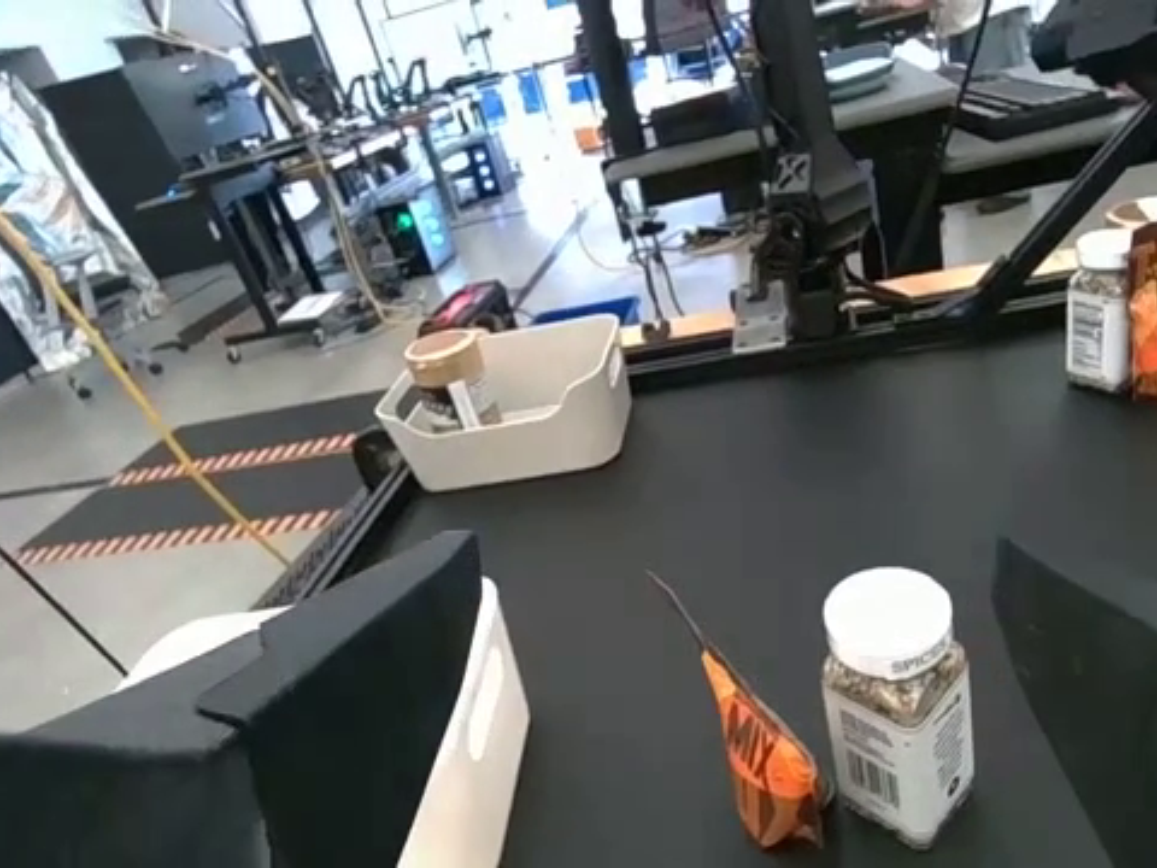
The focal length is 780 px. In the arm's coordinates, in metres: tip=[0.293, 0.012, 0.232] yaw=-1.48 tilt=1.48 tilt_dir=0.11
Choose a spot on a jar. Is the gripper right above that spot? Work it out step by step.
Jar: pixel (895, 664)
Going straight down, the gripper lands: below the picture
Gap right in the picture ≈ 0.037 m
Gap up in the picture ≈ 0.115 m
Picture right, in the arm's axes = (cos(yaw), sin(yaw)) = (cos(-1.48), sin(-1.48)) = (0.091, -0.996)
Picture up, in the arm's axes = (-sin(yaw), cos(yaw)) = (0.996, 0.091)
Move = gap right × picture right + gap up × picture up = 0.037 × (0.091, -0.996) + 0.115 × (0.996, 0.091) = (0.118, -0.026) m
Goal = tip + move = (0.293, 0.012) + (0.118, -0.026) = (0.411, -0.014) m
Length of the move = √(0.118² + (-0.026)²) = 0.121 m
Lined up (within 0.02 m)? 0.121 ≥ 0.02, so no
